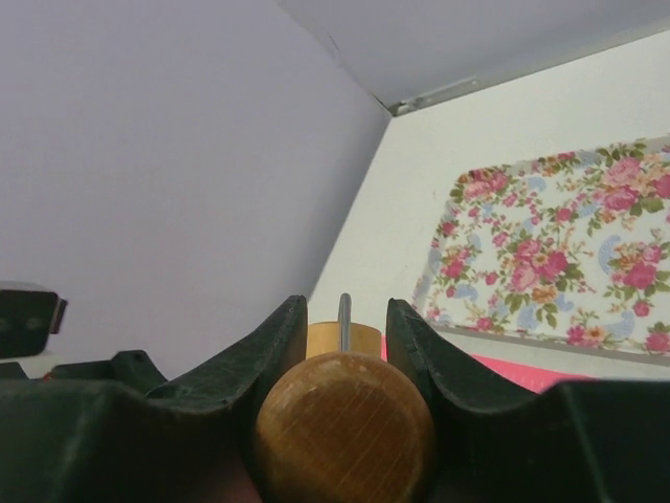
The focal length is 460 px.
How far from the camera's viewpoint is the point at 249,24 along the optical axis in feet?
2.436

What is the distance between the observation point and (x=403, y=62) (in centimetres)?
77.9

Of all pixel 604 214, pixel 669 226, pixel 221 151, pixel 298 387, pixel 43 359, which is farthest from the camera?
pixel 221 151

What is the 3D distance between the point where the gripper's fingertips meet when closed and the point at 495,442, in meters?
0.107

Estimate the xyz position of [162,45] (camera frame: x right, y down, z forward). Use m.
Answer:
(-0.250, -0.299, 0.667)

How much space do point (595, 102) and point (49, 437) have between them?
601 mm

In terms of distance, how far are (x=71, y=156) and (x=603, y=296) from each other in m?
0.640

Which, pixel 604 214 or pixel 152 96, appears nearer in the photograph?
pixel 604 214

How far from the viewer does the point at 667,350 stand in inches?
13.01

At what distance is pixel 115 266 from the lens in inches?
24.98

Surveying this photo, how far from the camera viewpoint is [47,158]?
59.0 cm

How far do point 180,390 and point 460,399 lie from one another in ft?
0.144

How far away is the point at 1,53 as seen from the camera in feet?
1.843

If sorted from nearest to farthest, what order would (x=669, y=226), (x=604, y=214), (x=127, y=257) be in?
(x=669, y=226)
(x=604, y=214)
(x=127, y=257)

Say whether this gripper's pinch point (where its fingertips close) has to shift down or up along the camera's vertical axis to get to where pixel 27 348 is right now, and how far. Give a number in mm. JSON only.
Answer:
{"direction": "down", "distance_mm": 39}

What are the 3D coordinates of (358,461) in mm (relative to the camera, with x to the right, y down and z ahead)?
(3, 31, 66)

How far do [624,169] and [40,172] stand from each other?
0.675 metres

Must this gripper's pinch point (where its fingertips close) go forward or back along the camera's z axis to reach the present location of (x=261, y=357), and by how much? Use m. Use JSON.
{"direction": "back", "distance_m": 0.058}

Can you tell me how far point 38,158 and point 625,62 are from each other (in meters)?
0.719

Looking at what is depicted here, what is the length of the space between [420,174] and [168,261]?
0.399 metres

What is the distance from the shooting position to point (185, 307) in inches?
27.09

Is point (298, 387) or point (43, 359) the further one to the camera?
point (43, 359)

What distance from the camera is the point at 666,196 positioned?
38.8cm

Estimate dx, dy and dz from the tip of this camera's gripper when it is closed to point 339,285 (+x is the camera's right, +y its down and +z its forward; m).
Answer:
(0.004, 0.035, 0.563)

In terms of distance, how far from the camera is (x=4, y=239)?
1.856 feet

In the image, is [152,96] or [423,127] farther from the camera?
[423,127]

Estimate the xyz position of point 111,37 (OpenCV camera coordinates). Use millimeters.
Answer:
(-305, -293, 630)
